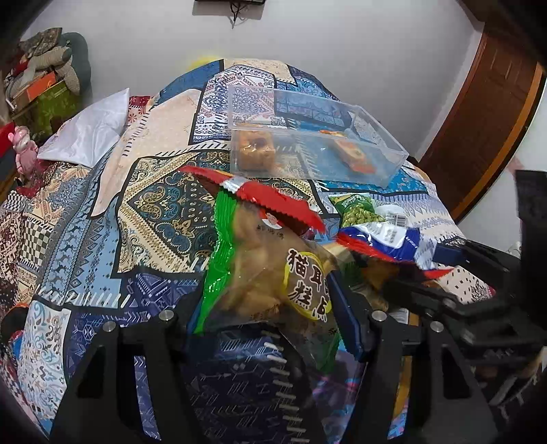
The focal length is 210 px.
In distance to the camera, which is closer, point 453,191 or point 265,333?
point 265,333

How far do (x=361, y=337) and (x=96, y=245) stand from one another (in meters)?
0.264

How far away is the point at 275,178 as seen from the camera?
0.860 feet

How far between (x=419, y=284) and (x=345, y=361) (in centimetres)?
8.6

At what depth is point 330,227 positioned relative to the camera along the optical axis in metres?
0.226

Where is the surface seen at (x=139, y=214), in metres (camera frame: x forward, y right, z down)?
(0.189, -0.141, -0.007)

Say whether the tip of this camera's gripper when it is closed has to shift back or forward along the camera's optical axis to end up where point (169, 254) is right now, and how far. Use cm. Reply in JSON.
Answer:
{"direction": "forward", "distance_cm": 4.1}

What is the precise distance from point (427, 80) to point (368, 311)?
6.825ft

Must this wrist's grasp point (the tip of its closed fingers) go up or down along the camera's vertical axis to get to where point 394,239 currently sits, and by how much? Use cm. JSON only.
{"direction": "up", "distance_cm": 2.3}

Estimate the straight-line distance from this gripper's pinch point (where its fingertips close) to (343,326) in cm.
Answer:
6.0

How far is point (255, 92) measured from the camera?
304 mm

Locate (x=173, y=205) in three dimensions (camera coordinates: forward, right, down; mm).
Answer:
(209, -109, -17)

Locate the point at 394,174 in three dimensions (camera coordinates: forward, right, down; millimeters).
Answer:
(288, 189, -72)

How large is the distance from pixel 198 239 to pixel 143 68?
1.426 m

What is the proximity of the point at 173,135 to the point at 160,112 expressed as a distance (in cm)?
9.2

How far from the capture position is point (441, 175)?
1.548 meters

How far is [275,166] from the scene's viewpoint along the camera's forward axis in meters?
0.246

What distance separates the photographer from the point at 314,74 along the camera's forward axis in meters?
1.157

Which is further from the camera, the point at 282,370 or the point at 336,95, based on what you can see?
the point at 336,95

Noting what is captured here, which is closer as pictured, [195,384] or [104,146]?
[195,384]

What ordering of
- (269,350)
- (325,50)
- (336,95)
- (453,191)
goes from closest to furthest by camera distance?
(269,350) < (325,50) < (336,95) < (453,191)

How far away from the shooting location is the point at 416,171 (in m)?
0.434

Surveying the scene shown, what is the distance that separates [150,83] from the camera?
3.210 feet

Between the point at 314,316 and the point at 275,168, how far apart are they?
0.608ft

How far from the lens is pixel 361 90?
126.6cm

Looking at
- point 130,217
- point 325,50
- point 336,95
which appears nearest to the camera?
point 130,217

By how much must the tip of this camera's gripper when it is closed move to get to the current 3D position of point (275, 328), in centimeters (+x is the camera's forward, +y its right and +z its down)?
(1.3, 0.1, 4.6)
